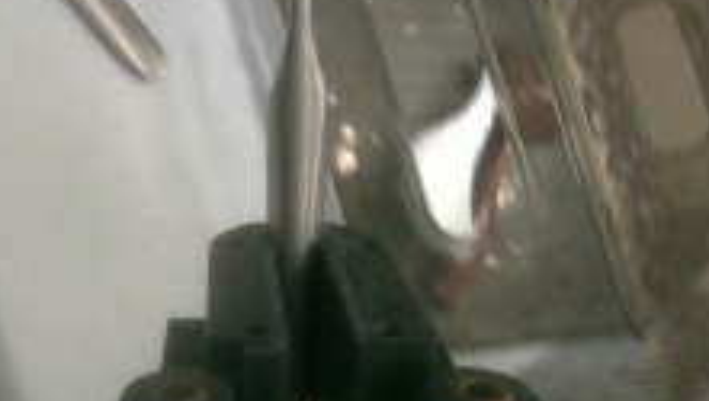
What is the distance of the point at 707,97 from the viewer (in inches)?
16.11

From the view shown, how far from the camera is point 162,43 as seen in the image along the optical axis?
0.611 ft

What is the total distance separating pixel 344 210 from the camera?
0.737 feet

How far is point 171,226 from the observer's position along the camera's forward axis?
173mm

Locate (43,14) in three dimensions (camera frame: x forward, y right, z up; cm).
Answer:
(15.7, -7.3, 4.4)

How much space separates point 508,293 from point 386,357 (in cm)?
13.0

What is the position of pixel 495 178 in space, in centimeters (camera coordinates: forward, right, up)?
(19.7, 3.7, 0.6)

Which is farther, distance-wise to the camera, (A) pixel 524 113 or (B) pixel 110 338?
(A) pixel 524 113

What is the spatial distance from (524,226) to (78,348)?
11.8 centimetres

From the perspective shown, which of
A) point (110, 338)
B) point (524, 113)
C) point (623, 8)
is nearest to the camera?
point (110, 338)

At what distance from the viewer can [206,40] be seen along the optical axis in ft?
0.658

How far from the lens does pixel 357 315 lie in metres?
0.079

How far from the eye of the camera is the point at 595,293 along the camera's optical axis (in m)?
0.186

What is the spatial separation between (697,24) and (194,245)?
33.4 centimetres

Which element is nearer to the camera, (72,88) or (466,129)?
(72,88)

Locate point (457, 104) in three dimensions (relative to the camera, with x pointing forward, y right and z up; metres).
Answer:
(0.200, 0.027, 0.026)

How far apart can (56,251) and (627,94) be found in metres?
0.358

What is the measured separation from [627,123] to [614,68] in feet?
0.103

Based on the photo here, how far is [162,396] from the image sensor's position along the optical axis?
0.067 metres

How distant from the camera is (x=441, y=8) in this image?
0.198m

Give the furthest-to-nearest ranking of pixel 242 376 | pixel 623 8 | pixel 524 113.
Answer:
pixel 623 8 > pixel 524 113 > pixel 242 376

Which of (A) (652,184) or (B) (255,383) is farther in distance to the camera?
(A) (652,184)

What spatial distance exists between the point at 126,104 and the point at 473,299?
0.360 feet
